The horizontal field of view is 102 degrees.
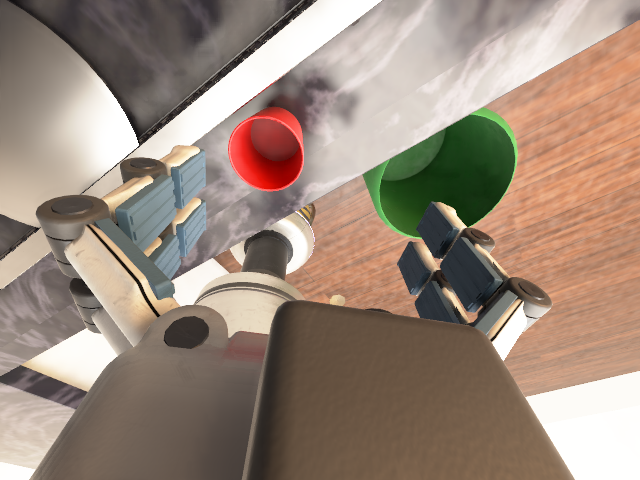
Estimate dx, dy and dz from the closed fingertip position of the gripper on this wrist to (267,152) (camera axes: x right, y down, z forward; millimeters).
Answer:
(-61, -92, 168)

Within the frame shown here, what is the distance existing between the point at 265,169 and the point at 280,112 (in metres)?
0.064

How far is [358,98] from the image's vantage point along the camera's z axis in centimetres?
29.2

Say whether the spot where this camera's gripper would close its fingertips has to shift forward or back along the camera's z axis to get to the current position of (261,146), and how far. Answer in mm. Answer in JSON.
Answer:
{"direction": "forward", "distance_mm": 164}

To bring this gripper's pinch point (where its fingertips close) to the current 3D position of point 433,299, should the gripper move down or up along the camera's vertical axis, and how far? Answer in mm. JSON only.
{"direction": "down", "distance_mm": 43}

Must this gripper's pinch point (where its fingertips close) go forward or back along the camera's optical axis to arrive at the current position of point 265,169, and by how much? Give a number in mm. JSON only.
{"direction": "forward", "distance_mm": 152}

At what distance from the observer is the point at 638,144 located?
4.001ft

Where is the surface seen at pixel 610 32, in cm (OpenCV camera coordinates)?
(29.2, -20.8, 26.1)

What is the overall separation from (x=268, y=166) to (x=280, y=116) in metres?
0.073

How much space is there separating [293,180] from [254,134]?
3.57 inches

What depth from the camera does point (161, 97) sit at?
0.878 feet

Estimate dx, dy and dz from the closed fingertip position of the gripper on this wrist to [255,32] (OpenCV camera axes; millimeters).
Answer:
(-56, -176, 89)

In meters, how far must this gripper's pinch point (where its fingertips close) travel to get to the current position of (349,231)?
1.349

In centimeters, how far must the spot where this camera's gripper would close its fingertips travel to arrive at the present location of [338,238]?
137.0

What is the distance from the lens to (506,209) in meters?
1.416

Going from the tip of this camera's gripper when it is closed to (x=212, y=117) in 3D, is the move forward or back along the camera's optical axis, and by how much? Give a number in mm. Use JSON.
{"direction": "forward", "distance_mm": 116}

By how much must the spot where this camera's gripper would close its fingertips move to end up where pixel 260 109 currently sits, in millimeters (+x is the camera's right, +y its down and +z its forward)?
(-65, -135, 148)

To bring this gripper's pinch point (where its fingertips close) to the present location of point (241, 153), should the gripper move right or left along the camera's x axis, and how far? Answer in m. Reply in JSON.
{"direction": "left", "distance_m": 0.080}

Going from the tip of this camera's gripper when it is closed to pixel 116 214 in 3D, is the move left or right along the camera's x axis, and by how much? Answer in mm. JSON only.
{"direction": "left", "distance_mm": 58}

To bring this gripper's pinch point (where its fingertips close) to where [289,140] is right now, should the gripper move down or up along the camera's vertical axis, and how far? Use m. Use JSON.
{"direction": "up", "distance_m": 0.104}
